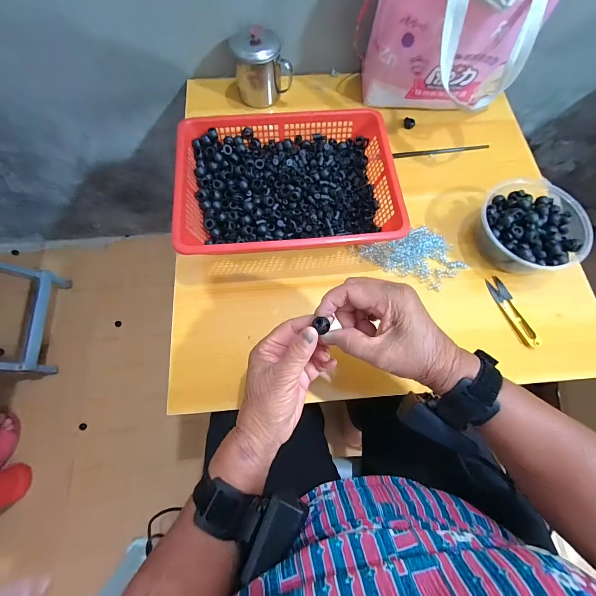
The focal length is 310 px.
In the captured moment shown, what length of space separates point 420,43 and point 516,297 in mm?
392

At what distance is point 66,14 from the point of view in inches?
20.21

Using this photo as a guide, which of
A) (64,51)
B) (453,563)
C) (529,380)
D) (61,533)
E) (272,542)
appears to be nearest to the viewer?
(453,563)

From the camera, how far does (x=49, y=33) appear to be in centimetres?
52.2

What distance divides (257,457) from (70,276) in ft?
3.301

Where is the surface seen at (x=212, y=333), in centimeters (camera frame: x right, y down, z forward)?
(-11.7, 4.9, 42.4)

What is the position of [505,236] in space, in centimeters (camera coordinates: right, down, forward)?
(27.8, -8.2, 41.5)

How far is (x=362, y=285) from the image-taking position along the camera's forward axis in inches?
10.77

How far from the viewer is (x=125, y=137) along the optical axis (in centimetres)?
67.6

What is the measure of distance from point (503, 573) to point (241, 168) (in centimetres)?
50.2

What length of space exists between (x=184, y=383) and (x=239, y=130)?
37.2 centimetres

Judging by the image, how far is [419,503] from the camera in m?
0.307

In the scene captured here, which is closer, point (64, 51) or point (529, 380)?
point (529, 380)

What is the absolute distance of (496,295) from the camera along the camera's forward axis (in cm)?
43.9

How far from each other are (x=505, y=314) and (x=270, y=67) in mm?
533

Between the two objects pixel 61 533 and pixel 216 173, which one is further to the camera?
pixel 61 533

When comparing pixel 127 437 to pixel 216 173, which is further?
pixel 127 437

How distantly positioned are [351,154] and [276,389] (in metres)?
0.381

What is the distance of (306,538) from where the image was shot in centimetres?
28.8

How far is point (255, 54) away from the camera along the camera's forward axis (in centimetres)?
50.0

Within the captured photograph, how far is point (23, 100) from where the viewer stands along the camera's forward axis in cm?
60.9

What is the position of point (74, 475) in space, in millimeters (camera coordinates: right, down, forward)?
(-567, 450, 783)

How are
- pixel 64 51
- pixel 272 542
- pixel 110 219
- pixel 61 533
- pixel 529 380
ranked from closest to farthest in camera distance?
1. pixel 272 542
2. pixel 529 380
3. pixel 64 51
4. pixel 61 533
5. pixel 110 219
